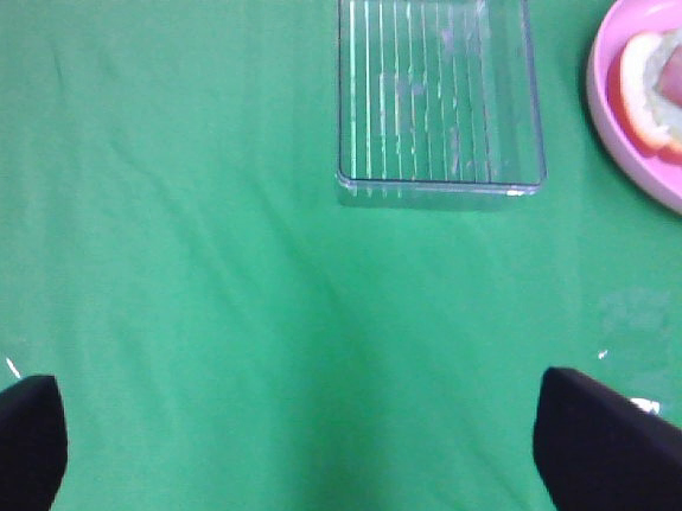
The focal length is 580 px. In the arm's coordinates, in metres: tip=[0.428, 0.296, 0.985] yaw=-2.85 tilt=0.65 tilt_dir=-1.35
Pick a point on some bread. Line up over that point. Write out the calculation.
Bread: pixel (649, 77)
Where the gripper would land: (268, 423)
Gap right in the picture ~ 0.267 m
Gap up in the picture ~ 0.242 m
Picture right, in the arm's axes = (cos(yaw), sin(yaw)) = (cos(-2.85), sin(-2.85)) = (-0.958, -0.287)
Picture up, in the arm's axes = (-sin(yaw), cos(yaw)) = (0.287, -0.958)
Move = gap right * picture right + gap up * picture up = 0.267 * (-0.958, -0.287) + 0.242 * (0.287, -0.958) = (-0.186, -0.308) m
Goal = tip + move = (0.428, 0.296) + (-0.186, -0.308) = (0.242, -0.012) m
Distance to move = sqrt((-0.186)**2 + (-0.308)**2) = 0.360 m
Lined up before the move (within 0.02 m)? 0.360 >= 0.02, so no
